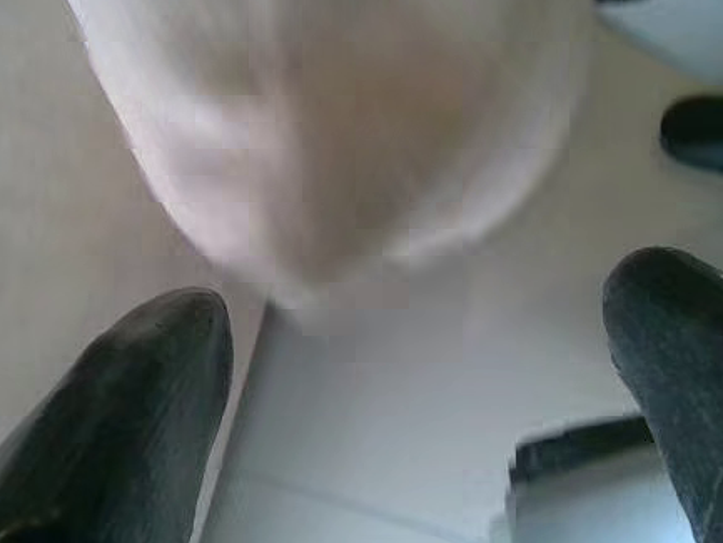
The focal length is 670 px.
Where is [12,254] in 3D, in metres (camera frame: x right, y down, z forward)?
(-0.167, -0.008, 0.322)

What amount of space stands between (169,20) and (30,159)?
28.4 centimetres

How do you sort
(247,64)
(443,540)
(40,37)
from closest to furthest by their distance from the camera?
1. (247,64)
2. (40,37)
3. (443,540)

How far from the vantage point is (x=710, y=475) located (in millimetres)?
78

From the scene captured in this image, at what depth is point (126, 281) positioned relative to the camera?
0.321 meters

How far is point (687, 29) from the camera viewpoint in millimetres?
399

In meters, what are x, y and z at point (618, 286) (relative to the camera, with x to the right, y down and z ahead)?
(0.038, 0.002, 0.101)

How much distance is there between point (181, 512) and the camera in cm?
8.3

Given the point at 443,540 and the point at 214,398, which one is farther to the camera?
the point at 443,540

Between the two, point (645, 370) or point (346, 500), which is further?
point (346, 500)

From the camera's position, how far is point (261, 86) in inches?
3.46

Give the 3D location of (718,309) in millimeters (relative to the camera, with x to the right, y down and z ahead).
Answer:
(42, 4, 79)

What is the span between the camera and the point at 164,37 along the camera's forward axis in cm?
8.8

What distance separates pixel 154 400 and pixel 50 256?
10.95 inches

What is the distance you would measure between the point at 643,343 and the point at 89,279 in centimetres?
27.9

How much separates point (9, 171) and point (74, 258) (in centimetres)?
6.2

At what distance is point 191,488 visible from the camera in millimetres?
88

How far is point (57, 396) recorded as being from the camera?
70 mm

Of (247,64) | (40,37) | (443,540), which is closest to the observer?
(247,64)

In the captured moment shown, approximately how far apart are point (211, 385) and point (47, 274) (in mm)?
257

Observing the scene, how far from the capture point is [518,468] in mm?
290
